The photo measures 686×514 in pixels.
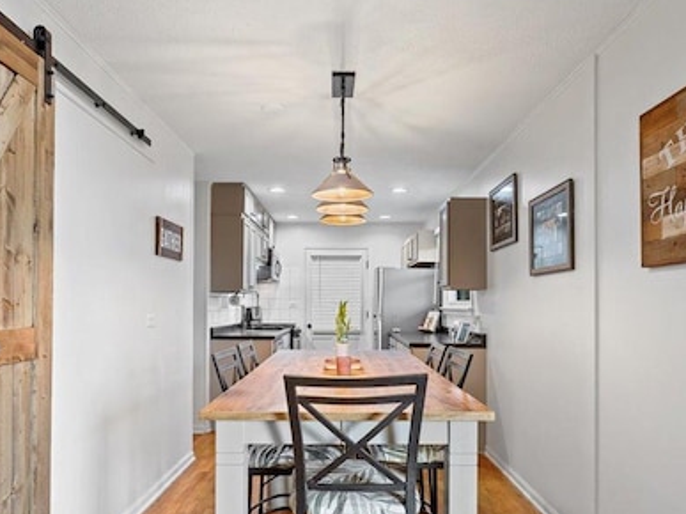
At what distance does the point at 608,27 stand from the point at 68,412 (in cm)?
292

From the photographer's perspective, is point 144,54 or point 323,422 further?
point 144,54

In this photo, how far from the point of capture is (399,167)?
16.8 feet

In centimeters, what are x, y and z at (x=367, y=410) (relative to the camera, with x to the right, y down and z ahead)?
(8, 52, 186)

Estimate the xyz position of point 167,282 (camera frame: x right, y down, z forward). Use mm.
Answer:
(-1214, 183, 3864)

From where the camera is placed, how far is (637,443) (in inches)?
89.5

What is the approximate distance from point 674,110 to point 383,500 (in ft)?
5.64

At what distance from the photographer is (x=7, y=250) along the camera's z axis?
197 cm

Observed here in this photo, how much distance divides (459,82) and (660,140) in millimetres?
1278

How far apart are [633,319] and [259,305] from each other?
6095 mm

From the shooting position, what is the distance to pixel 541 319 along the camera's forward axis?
349 centimetres

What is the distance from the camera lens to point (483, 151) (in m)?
4.63

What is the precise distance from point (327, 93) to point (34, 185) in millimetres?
1717

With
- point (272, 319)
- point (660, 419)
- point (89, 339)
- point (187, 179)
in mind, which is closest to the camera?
point (660, 419)

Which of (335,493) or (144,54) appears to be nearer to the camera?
(335,493)

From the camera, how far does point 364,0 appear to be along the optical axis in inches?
91.2

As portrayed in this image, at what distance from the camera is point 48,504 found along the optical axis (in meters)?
2.18

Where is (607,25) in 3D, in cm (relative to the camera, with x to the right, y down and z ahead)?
(115, -100, 255)

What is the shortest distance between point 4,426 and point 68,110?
138 centimetres

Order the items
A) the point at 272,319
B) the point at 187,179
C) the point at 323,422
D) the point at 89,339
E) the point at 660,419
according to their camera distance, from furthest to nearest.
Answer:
the point at 272,319, the point at 187,179, the point at 89,339, the point at 660,419, the point at 323,422

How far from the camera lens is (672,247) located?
6.72ft

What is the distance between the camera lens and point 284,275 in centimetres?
816

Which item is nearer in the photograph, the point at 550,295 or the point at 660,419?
the point at 660,419
